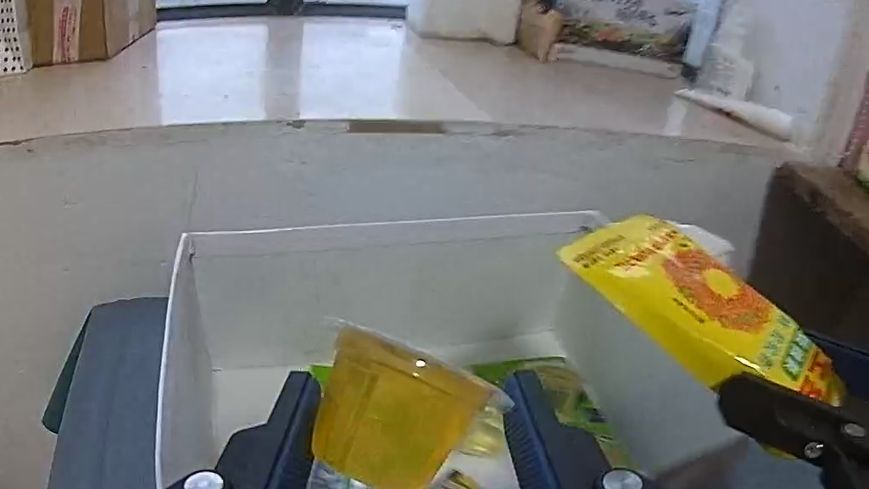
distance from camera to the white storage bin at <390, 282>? ~35.0 centimetres.
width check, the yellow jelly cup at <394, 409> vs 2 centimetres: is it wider Yes.
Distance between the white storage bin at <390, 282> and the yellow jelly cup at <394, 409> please ~23.9 centimetres.
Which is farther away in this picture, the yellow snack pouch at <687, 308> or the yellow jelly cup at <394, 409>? The yellow snack pouch.
